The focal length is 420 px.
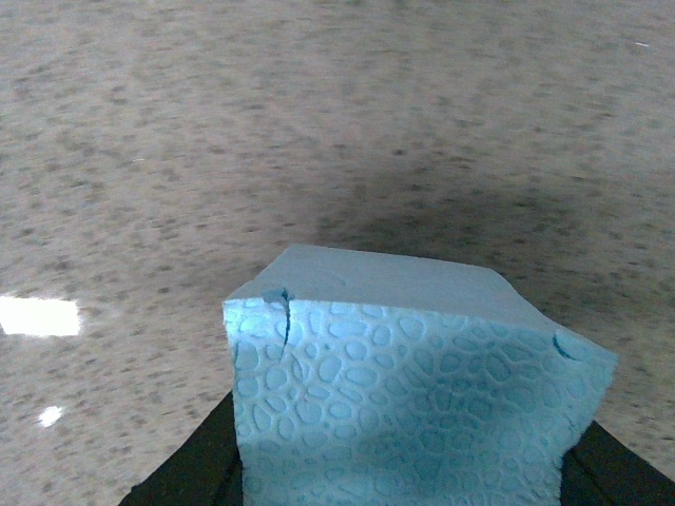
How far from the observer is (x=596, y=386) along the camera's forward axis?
2.43 inches

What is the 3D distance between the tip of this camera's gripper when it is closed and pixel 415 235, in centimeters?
4.3

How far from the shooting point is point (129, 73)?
13.3cm

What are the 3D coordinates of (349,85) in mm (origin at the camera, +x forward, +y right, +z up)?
(126, 3, 52)

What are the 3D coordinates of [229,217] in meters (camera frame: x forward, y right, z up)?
(0.134, -0.035, 0.013)

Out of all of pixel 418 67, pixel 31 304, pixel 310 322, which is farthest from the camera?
pixel 31 304

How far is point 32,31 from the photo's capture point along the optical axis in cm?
13.5

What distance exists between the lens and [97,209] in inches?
5.48

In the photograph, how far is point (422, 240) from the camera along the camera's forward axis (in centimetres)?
12.8

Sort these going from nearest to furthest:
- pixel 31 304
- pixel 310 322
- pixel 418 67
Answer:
1. pixel 310 322
2. pixel 418 67
3. pixel 31 304

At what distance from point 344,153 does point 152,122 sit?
0.206 ft

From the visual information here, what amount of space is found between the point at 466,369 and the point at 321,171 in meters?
0.08

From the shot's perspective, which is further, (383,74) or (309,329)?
(383,74)

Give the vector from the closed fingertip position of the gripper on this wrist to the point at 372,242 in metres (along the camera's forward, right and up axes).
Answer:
(0.030, 0.003, 0.027)

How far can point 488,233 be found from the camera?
0.13m

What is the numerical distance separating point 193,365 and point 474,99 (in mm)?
122

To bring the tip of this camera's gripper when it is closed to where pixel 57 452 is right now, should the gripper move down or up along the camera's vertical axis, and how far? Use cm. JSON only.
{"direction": "down", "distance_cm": 4.8}

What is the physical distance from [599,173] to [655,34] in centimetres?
3.9

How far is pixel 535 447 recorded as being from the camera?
64mm

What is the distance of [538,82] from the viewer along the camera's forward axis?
0.394ft

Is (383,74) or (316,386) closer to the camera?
(316,386)

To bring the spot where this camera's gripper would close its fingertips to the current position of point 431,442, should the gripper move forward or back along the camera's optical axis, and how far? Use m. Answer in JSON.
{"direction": "back", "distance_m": 0.038}

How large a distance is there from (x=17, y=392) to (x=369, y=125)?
155 millimetres

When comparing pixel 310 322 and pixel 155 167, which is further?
pixel 155 167

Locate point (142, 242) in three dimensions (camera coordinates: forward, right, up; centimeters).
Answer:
(13.8, -6.5, 0.5)

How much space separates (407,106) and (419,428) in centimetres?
9.4

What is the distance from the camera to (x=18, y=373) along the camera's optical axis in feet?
0.49
